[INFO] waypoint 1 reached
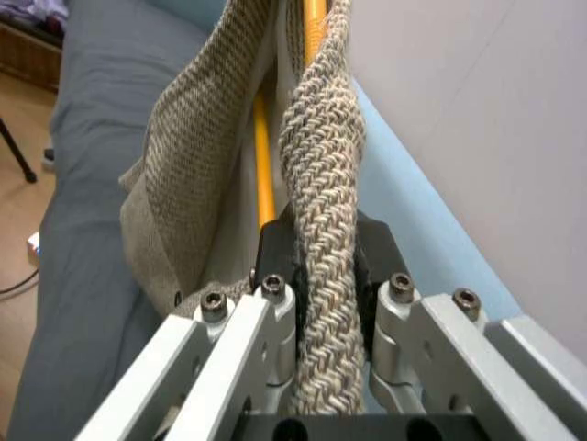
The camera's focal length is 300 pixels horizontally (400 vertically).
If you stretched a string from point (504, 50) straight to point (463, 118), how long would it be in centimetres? 12
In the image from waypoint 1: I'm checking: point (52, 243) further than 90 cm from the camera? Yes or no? No.
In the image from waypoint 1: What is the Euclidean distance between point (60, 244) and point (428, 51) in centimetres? 88
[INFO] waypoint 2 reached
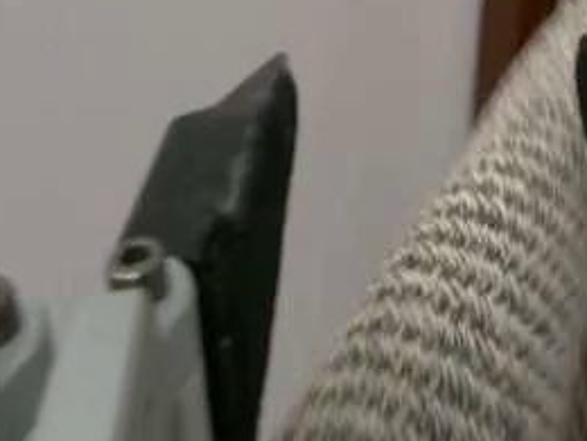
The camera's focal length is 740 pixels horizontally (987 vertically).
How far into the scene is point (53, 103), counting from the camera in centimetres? 47
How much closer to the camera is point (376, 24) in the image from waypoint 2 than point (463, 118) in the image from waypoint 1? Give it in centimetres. 20
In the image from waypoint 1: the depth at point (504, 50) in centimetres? 61
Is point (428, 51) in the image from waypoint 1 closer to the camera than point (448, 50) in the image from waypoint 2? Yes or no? No.
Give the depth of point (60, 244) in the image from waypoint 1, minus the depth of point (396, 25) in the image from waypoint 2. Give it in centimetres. 8
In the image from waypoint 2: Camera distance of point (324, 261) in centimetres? 52
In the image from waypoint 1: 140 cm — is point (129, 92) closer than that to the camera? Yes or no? Yes.
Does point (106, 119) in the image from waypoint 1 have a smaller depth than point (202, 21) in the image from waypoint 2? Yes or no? No.
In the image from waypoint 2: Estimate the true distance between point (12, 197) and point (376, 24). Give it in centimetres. 25
